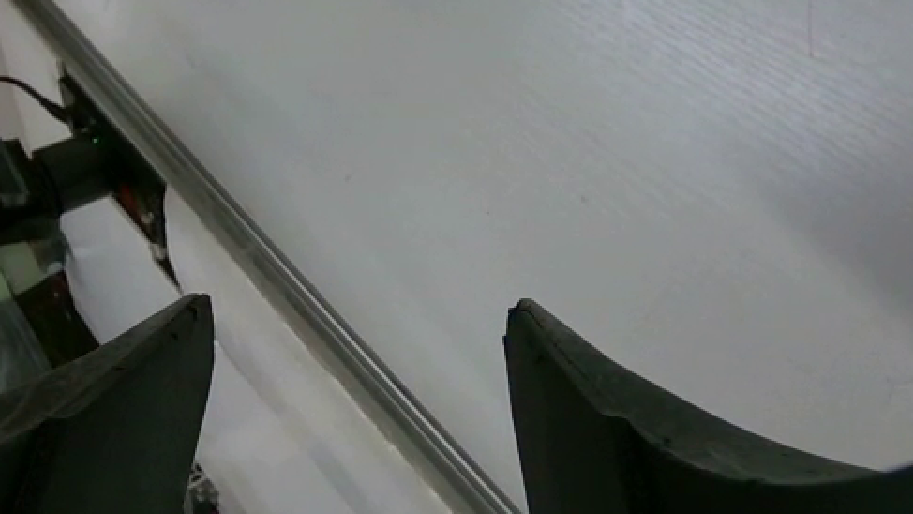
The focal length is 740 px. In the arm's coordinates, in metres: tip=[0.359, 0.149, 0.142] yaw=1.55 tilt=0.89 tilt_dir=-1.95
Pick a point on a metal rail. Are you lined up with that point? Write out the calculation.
Metal rail: pixel (478, 499)
Spot straight below the gripper: (695, 126)
Offset right in the image ≈ -0.071 m
Offset up in the image ≈ -0.264 m
Image right, in the arm's axes = (cos(yaw), sin(yaw)) = (cos(1.55), sin(1.55)) = (0.021, 1.000)
Image up, in the arm's axes = (-sin(yaw), cos(yaw)) = (-1.000, 0.021)
Move = offset right × image right + offset up × image up = -0.071 × (0.021, 1.000) + (-0.264) × (-1.000, 0.021) = (0.263, -0.077) m
New position = tip + move = (0.359, 0.149) + (0.263, -0.077) = (0.622, 0.072) m
Distance to move = √(0.263² + (-0.077)²) = 0.274 m
Lined up (within 0.02 m)? 0.274 ≥ 0.02, so no
